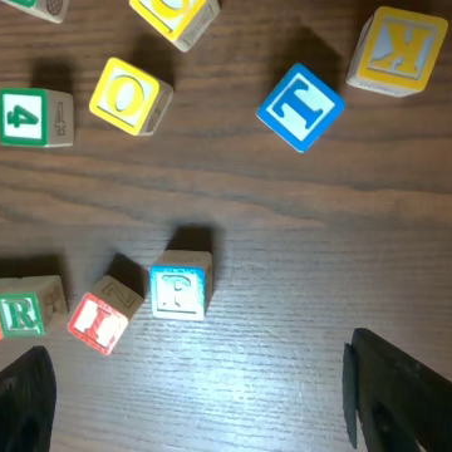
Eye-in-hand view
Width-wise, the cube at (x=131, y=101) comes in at 1.4 in.
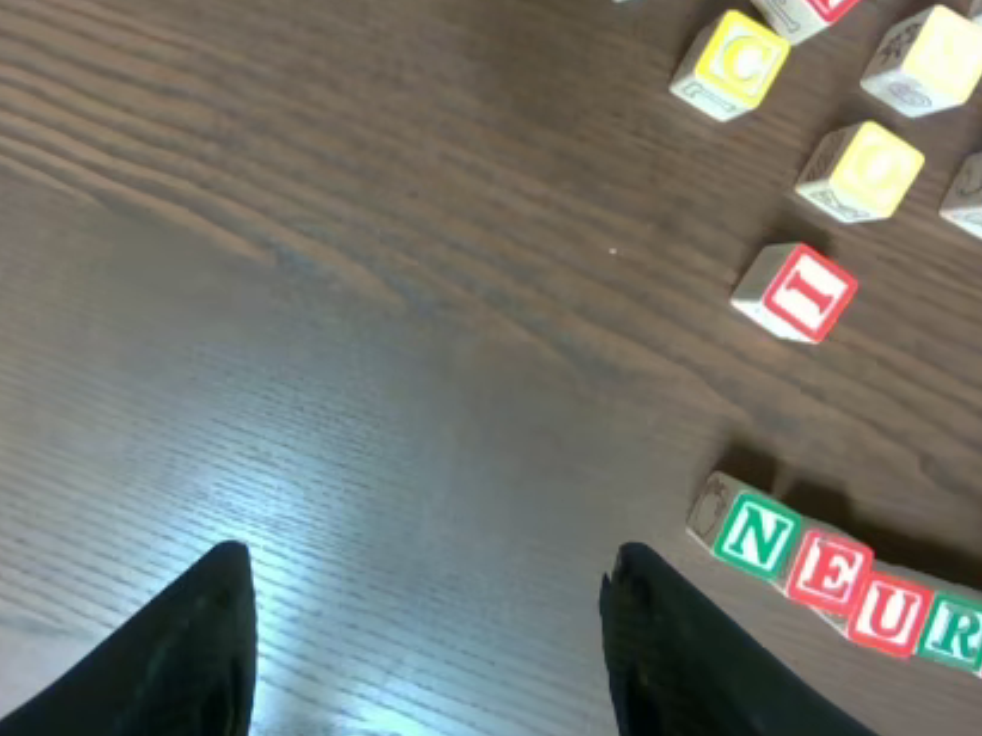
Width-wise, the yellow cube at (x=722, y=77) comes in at 1.3 in.
